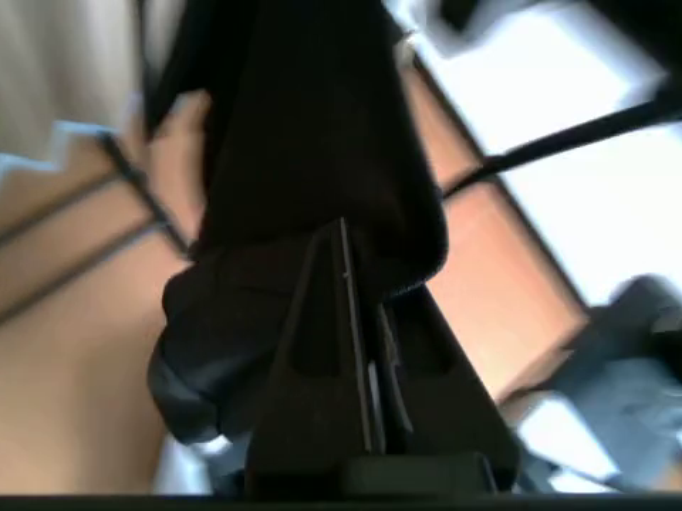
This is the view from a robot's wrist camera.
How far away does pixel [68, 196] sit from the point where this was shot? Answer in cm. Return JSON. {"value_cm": 112}
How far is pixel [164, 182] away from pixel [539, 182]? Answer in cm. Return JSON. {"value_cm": 113}
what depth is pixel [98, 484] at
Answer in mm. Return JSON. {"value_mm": 1016}
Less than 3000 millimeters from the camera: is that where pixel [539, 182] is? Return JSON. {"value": true}
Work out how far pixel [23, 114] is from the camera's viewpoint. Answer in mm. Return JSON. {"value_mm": 877}
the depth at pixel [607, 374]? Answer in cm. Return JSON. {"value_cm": 48}
